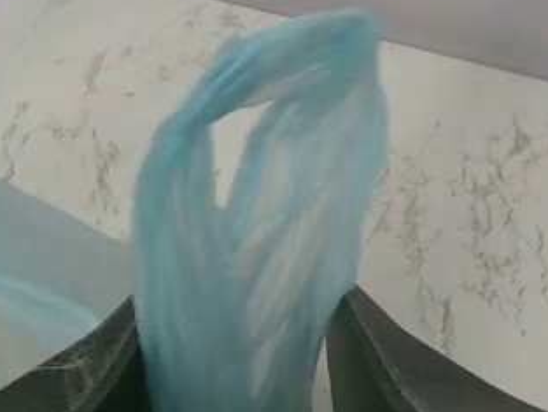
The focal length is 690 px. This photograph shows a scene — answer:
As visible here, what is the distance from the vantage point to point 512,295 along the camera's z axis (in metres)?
0.491

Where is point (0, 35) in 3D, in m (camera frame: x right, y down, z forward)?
(-0.320, -0.199, 0.788)

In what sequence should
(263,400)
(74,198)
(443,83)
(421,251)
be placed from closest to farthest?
1. (263,400)
2. (421,251)
3. (74,198)
4. (443,83)

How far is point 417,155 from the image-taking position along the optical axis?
58.8 centimetres

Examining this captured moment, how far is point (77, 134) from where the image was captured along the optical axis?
2.161 ft

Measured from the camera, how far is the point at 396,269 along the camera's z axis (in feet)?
1.694

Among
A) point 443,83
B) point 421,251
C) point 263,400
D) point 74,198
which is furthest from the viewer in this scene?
point 443,83

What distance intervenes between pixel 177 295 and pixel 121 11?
0.720 metres

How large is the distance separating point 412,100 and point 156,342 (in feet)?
1.772

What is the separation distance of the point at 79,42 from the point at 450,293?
49.7 cm

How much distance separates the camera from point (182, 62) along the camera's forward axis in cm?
71.0

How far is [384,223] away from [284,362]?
411mm

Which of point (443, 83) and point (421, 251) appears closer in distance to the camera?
point (421, 251)

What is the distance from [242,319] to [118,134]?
1.774 feet

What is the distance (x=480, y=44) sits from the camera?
66.0cm

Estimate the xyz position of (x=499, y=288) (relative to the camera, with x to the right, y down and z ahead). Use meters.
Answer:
(0.162, 0.059, 0.495)

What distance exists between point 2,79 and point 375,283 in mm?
472

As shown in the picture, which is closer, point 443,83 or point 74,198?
point 74,198

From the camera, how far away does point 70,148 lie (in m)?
0.646

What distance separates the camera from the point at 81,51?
74.7 centimetres

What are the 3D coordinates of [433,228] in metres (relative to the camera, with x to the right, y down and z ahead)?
(0.123, 0.018, 0.535)

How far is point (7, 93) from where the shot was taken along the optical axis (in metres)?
0.714
